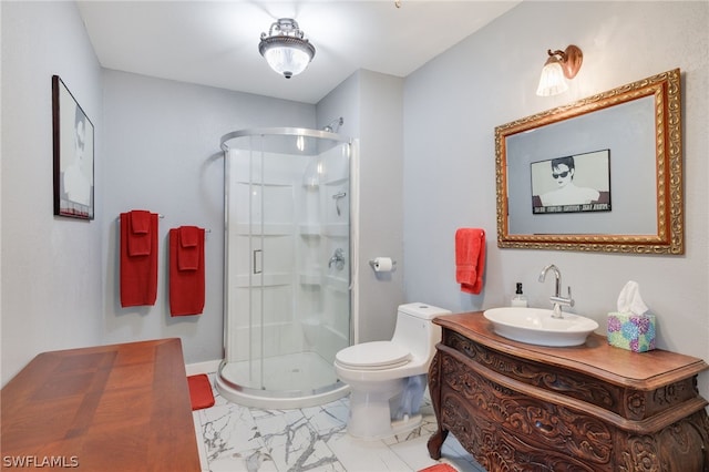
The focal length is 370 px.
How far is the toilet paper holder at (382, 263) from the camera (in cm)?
291.0
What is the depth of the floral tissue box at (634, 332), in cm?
142.0
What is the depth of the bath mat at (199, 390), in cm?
278.1
